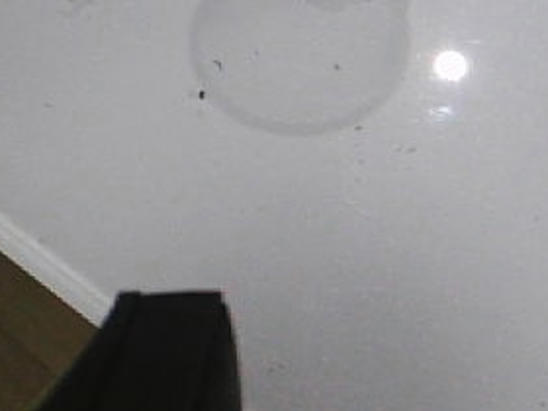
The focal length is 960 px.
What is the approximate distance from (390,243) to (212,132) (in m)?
0.084

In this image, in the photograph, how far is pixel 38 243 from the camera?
0.372 m

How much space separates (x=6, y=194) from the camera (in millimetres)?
381

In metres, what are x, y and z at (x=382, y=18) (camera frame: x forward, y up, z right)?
(0.407, 0.080, 0.046)

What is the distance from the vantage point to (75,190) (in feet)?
1.247

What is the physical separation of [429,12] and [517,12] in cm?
3.9

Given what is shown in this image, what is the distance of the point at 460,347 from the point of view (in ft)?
1.142

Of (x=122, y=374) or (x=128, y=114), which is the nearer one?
(x=122, y=374)

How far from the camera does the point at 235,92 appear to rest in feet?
1.297

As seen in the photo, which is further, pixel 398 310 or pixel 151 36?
pixel 151 36

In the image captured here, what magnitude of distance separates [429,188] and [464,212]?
1.7cm

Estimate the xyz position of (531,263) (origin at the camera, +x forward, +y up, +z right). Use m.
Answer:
(0.360, -0.022, 0.097)

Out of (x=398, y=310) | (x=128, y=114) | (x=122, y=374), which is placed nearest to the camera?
(x=122, y=374)

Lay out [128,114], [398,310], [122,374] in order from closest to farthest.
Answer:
[122,374] → [398,310] → [128,114]

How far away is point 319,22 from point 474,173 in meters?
0.094

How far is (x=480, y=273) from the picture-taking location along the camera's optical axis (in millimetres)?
359

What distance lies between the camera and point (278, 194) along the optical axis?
0.376 metres

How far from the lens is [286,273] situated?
363 mm

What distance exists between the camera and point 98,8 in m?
0.415

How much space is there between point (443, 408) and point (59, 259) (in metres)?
0.149

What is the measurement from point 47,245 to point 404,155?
13.8 centimetres

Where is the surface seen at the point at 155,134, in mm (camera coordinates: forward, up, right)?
(389, 29, -47)

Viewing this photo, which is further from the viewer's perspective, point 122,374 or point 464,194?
point 464,194
